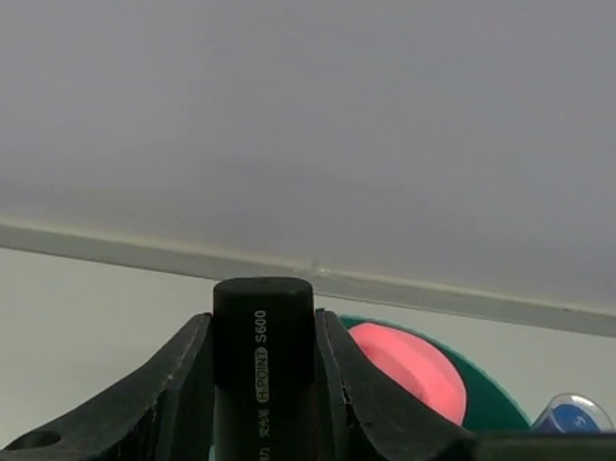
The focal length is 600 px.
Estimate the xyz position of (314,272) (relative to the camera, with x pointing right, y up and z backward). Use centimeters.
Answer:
(0.5, -3.2, -44.6)

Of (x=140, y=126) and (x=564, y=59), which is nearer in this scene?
(x=564, y=59)

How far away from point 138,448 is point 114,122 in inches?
13.51

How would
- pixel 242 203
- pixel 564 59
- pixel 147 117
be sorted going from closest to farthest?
pixel 564 59 → pixel 147 117 → pixel 242 203

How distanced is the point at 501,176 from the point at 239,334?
0.299m

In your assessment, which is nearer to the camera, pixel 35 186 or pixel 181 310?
pixel 181 310

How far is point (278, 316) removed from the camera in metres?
0.136

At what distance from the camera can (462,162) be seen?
1.269 ft

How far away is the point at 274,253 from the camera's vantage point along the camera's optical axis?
1.449 ft

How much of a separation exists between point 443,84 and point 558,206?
0.398ft

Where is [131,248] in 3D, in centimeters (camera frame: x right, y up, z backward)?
(-13.2, -1.3, -43.8)

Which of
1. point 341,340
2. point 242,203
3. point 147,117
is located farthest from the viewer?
point 242,203

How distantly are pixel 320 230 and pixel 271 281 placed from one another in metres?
0.285

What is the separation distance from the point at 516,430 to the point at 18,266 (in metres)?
0.332

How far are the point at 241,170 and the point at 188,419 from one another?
1.018 feet

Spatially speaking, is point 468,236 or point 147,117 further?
point 468,236

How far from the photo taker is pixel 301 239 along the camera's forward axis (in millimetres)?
433

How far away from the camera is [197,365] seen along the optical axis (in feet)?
0.367

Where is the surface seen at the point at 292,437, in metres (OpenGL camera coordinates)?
(-0.004, -0.049, -0.137)

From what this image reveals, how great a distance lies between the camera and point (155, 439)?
0.259ft

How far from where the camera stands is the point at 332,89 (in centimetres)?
36.1

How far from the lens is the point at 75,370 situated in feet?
1.103

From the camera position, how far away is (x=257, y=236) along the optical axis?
1.426ft
